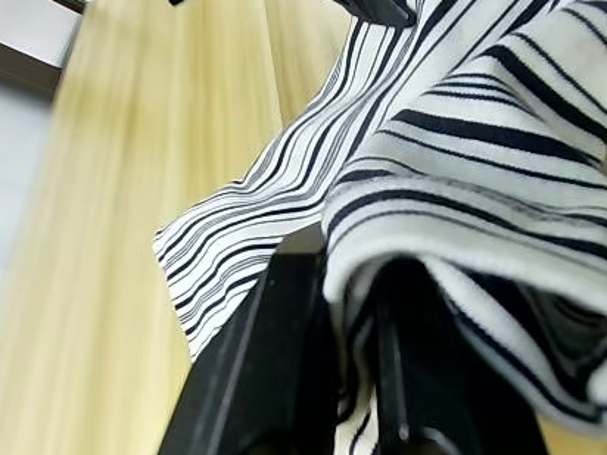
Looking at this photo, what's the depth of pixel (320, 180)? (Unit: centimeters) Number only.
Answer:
21.2
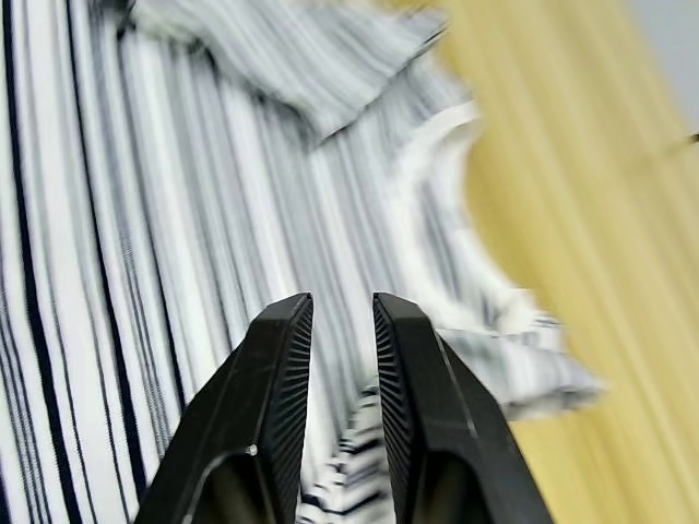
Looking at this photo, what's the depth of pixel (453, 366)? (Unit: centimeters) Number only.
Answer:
6.3
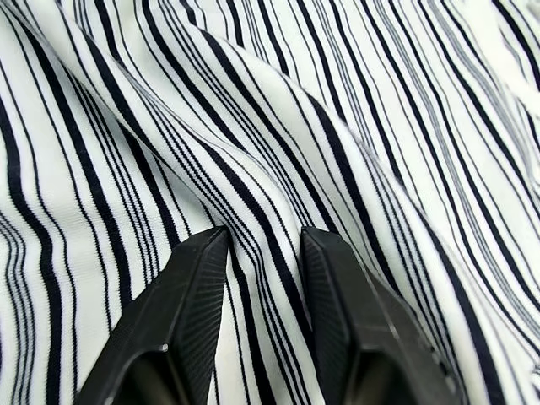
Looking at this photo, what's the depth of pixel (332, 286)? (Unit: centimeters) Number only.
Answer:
6.4
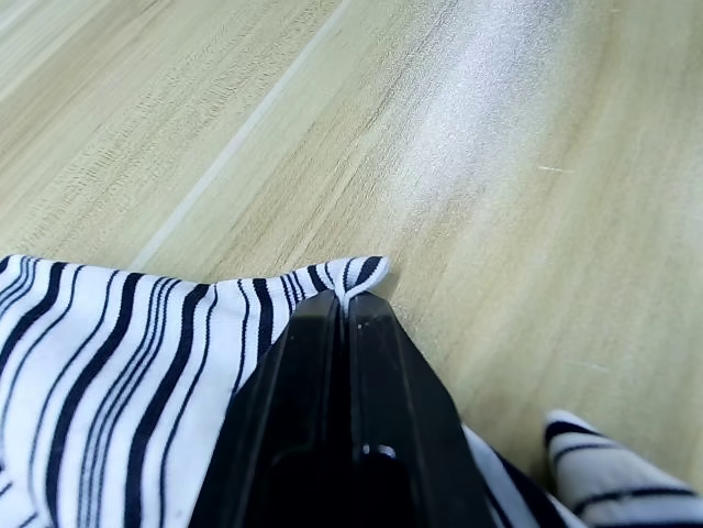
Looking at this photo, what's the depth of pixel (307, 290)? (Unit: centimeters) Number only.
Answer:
10.3
